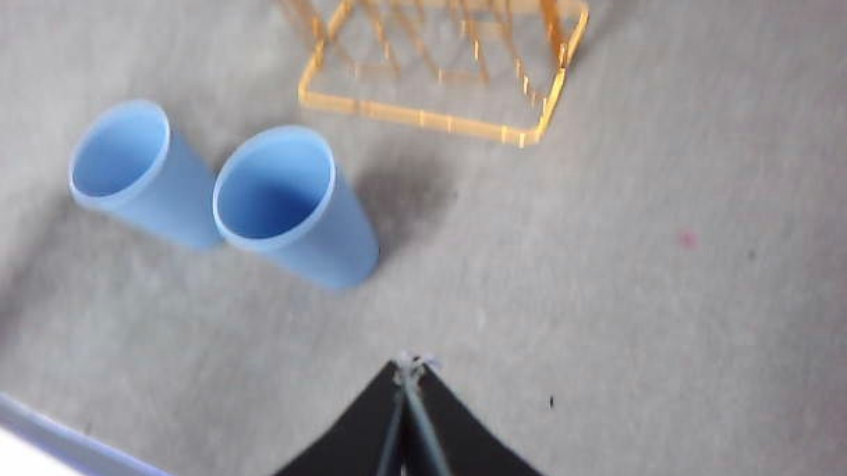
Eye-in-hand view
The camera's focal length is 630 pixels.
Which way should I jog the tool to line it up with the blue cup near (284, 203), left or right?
left
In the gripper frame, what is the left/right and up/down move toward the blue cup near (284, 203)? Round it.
9 cm to the left and 5 cm down
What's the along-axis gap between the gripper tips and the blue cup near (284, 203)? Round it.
31 cm
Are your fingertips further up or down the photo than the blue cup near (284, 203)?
down
